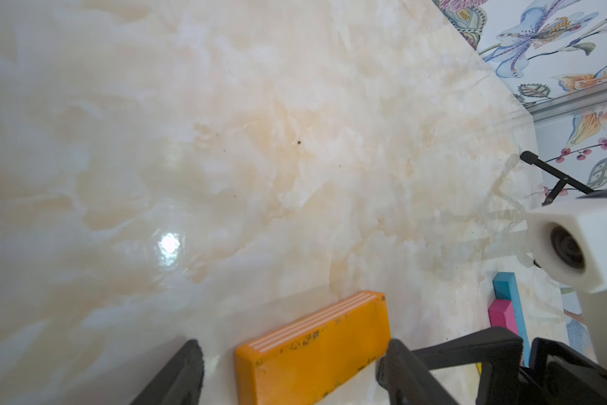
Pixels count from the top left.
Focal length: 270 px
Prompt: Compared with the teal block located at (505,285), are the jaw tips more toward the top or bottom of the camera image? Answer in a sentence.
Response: The jaw tips are closer to the bottom edge than the teal block located at (505,285).

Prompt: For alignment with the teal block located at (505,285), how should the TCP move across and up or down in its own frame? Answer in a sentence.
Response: Aligning the claw with the teal block located at (505,285) in the gripper's own frame takes 22.9 cm to the right and 11.9 cm down.

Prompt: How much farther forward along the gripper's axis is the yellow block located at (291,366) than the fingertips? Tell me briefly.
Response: About 0.6 cm.

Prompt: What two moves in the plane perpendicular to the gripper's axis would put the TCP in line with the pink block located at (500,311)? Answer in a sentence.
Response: To center the pink block located at (500,311) on the tool axis, the gripper moves 20.8 cm to the right and 12.6 cm down.

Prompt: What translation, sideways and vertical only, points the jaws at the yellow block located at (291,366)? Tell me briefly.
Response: Roughly 0.1 cm to the left and 1.3 cm down.

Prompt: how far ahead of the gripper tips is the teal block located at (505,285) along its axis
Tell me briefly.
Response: 16.1 cm ahead.

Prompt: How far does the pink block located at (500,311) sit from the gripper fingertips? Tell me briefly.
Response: Estimated at 27.8 cm.

